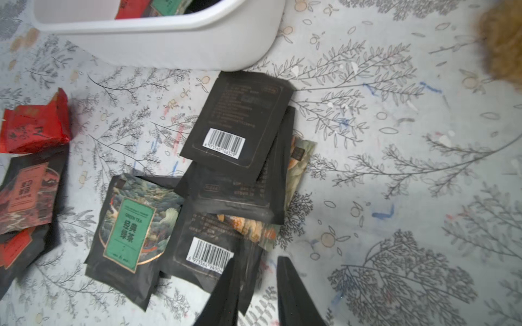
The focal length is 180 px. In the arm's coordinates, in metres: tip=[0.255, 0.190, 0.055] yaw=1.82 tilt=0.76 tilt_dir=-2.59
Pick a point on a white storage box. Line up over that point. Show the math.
White storage box: pixel (221, 37)
Going straight down, the gripper lands at: (271, 255)
Error right in the image ≈ -0.025 m
Error up in the image ≈ 0.135 m
Image right, in the arm's axes = (cos(yaw), sin(yaw)) = (cos(1.82), sin(1.82)) = (-0.247, 0.969)
Image up, in the arm's axes = (-sin(yaw), cos(yaw)) = (-0.969, -0.247)
Move = error right × image right + error up × image up = -0.025 × (-0.247, 0.969) + 0.135 × (-0.969, -0.247) = (-0.125, -0.058) m
New position = tip + move = (0.255, 0.190) + (-0.125, -0.058) = (0.130, 0.132) m
Distance to move = √((-0.125)² + (-0.058)²) = 0.138 m
Lined up before moving (within 0.02 m)? 0.138 ≥ 0.02, so no
